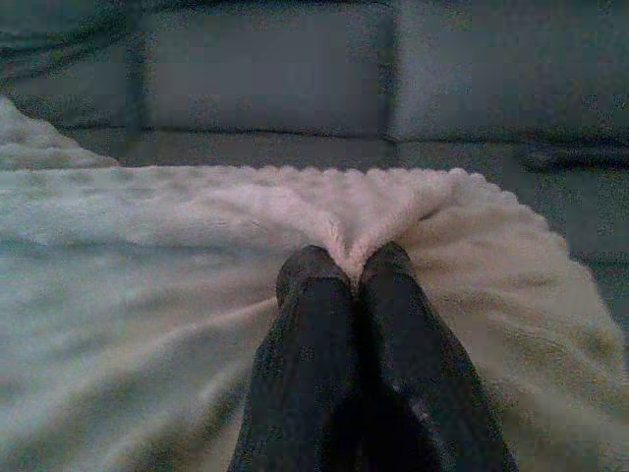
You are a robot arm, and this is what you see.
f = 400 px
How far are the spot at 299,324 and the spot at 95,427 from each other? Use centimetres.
approx. 4.5 centimetres
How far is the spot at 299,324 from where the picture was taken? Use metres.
approx. 0.064 metres
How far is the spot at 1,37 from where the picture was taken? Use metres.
approx. 0.828 metres
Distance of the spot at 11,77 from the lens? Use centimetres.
approx. 85.6 centimetres
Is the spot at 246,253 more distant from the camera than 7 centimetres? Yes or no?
yes
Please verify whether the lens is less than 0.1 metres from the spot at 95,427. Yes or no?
yes
